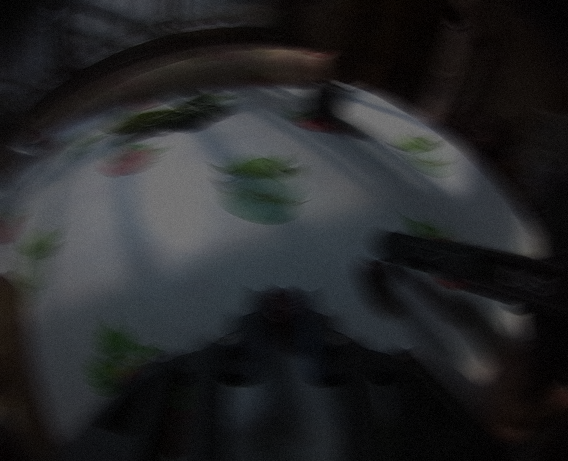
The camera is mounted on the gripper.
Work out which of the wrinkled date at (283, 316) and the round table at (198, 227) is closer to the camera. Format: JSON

{"result": "wrinkled date"}

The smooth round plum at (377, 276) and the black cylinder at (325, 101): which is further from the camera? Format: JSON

{"result": "black cylinder"}

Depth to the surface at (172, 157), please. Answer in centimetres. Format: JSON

{"result_cm": 20.5}

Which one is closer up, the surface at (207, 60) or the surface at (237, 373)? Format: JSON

{"result": "surface at (237, 373)"}

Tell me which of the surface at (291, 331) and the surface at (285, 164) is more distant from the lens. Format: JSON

{"result": "surface at (285, 164)"}

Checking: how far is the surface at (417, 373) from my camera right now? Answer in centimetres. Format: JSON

{"result_cm": 5.3}

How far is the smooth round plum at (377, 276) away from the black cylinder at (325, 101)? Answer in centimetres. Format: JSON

{"result_cm": 26.6}

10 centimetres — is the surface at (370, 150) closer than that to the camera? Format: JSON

{"result": false}

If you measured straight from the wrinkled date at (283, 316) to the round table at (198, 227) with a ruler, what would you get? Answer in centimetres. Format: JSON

{"result_cm": 9.0}

